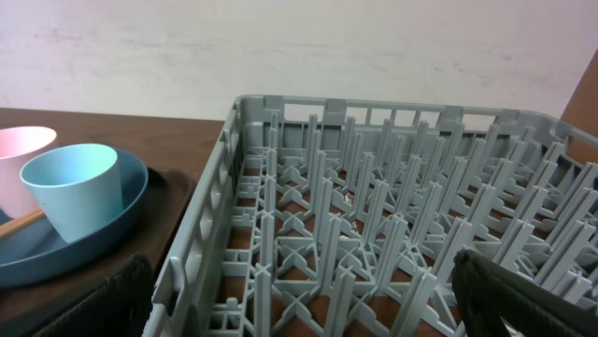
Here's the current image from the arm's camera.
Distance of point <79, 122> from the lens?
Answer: 56.5 centimeters
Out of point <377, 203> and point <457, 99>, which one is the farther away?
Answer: Point <457, 99>
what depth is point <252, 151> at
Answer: 46.0 centimeters
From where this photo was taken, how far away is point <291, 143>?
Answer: 46.1 centimeters
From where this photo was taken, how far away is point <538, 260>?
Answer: 32.9 centimeters
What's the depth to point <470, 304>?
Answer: 8.5 centimeters
